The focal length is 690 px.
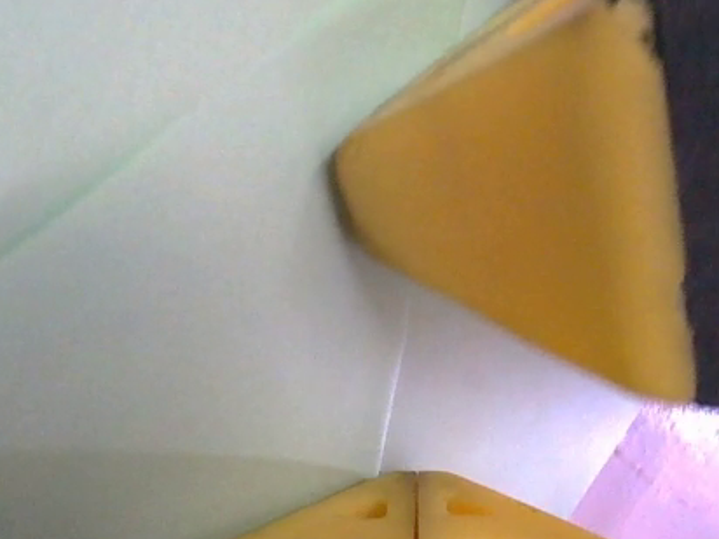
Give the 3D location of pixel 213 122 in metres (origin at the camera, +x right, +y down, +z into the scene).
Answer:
(-0.014, -0.015, 0.069)

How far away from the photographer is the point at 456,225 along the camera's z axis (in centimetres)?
6.2

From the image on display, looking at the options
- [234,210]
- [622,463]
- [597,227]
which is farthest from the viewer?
[622,463]

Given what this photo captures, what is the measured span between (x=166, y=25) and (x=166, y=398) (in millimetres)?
36

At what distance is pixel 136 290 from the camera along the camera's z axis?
0.220 ft

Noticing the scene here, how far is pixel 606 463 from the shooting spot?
128 mm

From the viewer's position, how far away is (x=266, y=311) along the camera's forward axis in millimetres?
76

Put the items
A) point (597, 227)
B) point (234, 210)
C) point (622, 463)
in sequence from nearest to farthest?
1. point (597, 227)
2. point (234, 210)
3. point (622, 463)

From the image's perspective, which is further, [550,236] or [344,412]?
[344,412]

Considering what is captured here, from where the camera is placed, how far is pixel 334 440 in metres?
0.09

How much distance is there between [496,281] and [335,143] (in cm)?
2.7

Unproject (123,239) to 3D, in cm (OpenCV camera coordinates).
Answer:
(-2.2, -0.3, 6.6)

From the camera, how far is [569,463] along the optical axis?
12.0 centimetres

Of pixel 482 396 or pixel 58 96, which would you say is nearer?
pixel 58 96

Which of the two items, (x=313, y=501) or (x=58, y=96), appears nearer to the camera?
(x=58, y=96)

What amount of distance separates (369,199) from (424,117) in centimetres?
1.4

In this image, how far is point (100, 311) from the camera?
65 mm

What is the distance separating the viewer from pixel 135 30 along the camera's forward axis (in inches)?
2.47

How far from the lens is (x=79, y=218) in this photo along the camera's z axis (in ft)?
0.21

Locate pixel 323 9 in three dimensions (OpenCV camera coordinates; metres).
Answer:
(-0.004, -0.028, 0.074)

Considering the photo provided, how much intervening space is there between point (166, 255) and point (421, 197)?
0.03 metres

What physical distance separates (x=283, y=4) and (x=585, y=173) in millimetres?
39
